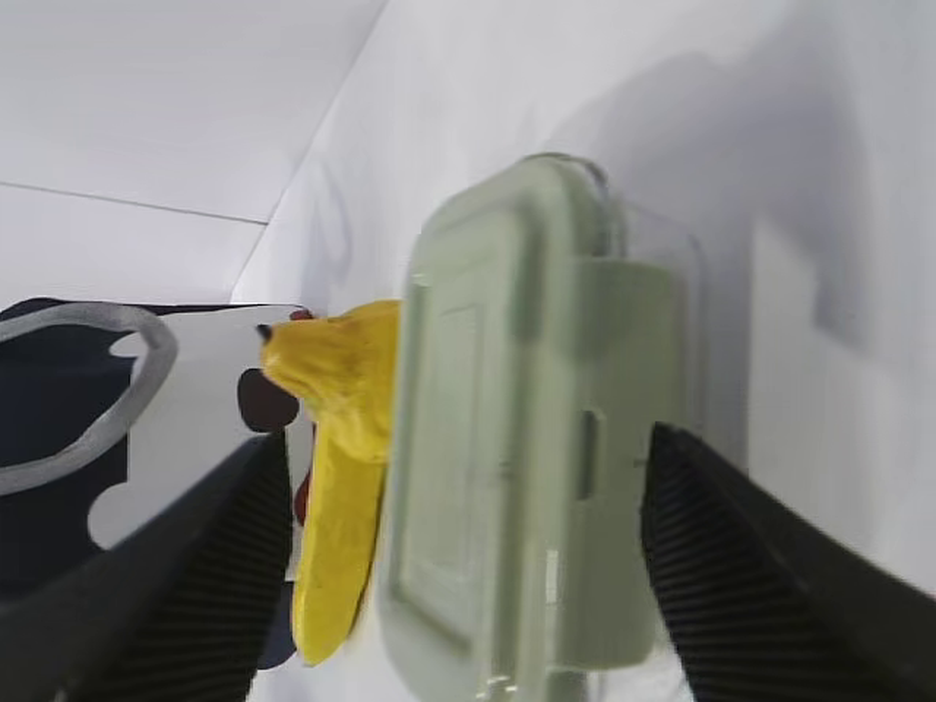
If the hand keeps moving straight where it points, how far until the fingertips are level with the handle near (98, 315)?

31 centimetres.

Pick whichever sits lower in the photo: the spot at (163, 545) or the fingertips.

The spot at (163, 545).

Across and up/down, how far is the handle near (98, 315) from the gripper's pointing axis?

Left by 22 centimetres; down by 10 centimetres.

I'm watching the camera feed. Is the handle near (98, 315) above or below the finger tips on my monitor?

Above.

